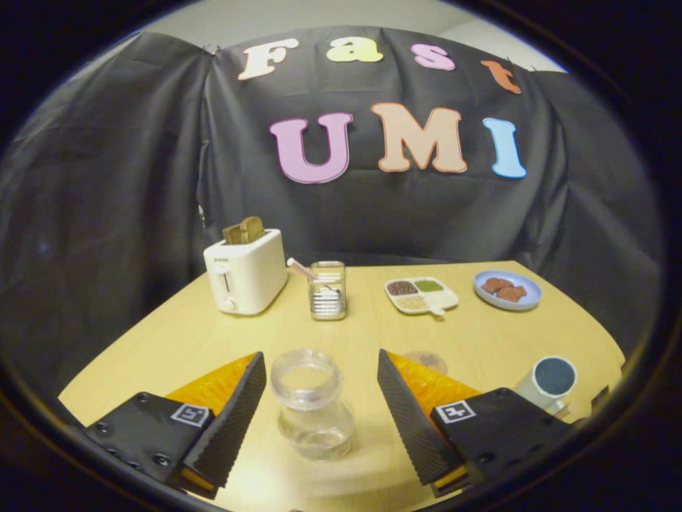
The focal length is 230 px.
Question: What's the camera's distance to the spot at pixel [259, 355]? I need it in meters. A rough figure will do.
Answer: 0.13 meters.

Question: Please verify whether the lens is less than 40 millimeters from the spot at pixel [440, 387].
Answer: no

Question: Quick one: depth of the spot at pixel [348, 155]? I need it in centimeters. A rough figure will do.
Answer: Roughly 69 centimeters from the viewpoint.

